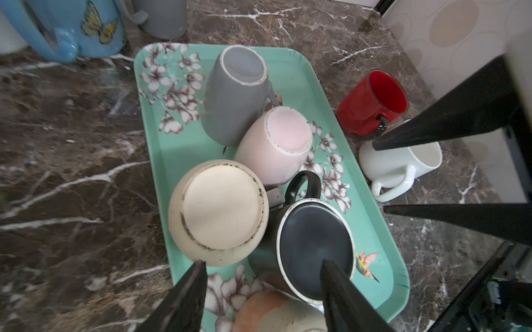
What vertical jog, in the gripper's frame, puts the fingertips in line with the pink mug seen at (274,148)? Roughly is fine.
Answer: Up: 1 in
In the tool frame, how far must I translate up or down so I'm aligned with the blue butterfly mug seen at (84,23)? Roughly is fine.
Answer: Up: 5 in
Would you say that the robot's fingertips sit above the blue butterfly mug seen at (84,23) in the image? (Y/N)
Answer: N
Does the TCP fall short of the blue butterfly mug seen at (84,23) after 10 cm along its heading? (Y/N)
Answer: Y
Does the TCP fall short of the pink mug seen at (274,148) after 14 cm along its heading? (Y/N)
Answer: N
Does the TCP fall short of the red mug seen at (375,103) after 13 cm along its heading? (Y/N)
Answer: Y
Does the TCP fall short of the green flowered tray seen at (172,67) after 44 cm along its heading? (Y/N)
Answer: N
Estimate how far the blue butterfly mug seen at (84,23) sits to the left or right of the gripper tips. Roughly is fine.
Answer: Left: 8 in
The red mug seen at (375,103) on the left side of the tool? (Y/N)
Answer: N
